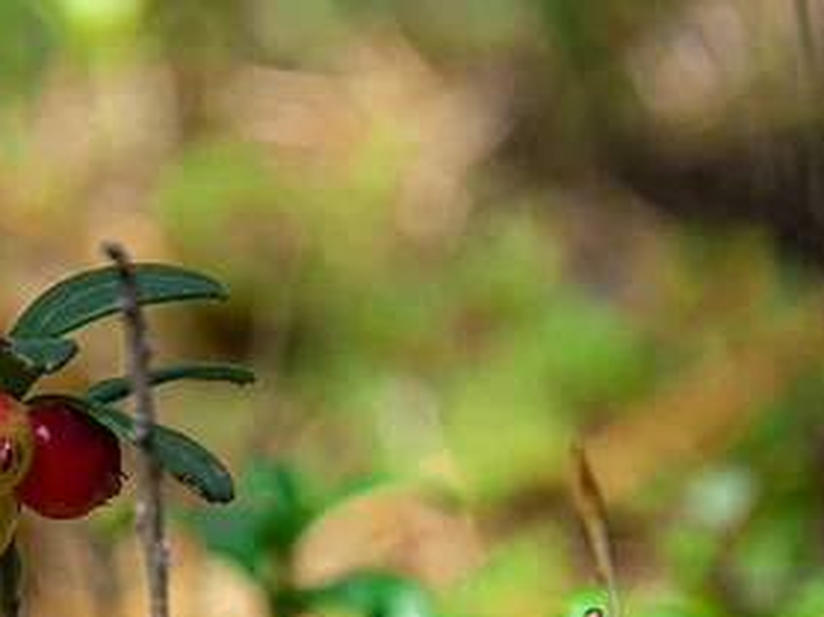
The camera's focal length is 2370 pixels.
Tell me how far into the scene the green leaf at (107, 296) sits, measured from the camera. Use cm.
about 16.7 centimeters
